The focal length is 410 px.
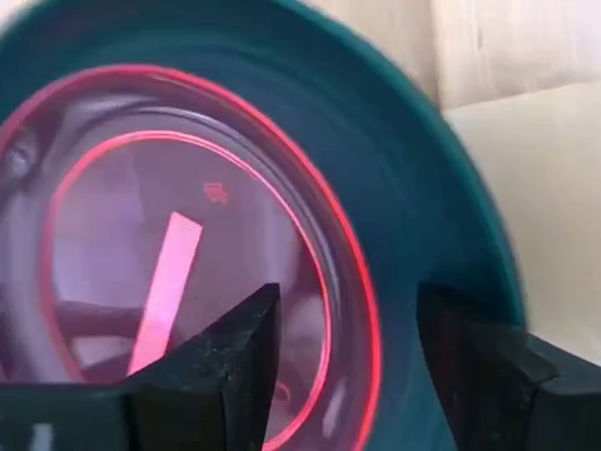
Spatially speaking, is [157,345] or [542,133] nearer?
[542,133]

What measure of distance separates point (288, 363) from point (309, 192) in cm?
5.2

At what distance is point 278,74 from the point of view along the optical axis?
11.1 centimetres

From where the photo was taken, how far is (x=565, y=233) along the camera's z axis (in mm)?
101

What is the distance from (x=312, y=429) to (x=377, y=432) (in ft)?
0.07

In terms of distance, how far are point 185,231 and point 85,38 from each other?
0.07 meters

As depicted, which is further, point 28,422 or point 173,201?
point 173,201

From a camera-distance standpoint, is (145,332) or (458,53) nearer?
(458,53)

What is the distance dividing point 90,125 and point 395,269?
110 mm

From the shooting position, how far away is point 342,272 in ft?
0.37

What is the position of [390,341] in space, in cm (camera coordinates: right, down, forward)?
(2.5, 3.2, 11.1)

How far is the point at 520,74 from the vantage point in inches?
3.90

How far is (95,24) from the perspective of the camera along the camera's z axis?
0.12 m

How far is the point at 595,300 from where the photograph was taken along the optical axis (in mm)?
100

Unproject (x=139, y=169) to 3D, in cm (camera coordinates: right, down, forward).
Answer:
(-5.3, -1.8, 13.7)

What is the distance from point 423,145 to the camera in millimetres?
99

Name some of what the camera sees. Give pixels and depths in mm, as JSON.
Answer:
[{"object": "pink plate", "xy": [157, 251], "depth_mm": 140}, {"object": "larger dark teal plate", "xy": [445, 199], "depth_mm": 99}]

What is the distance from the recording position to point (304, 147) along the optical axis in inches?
4.42
